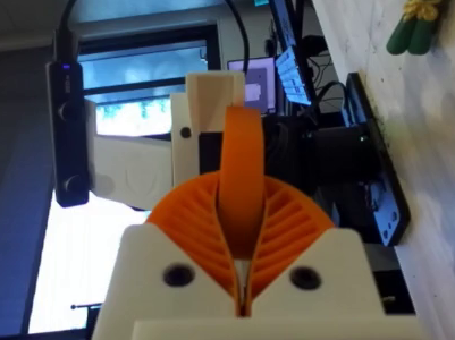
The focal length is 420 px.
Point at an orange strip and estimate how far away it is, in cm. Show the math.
Position in the image: (242, 166)
Endpoints: (219, 181), (265, 183)
Size in the image = √((265 − 219)² + (183 − 181)²) = 46 px
True size ≈ 1.6 cm
Depth = focal length × true size ÷ size in the image = 420 × 1.6 ÷ 46 = 14.6 cm
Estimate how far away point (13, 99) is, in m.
2.739
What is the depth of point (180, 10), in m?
2.983
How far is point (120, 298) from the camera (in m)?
0.108
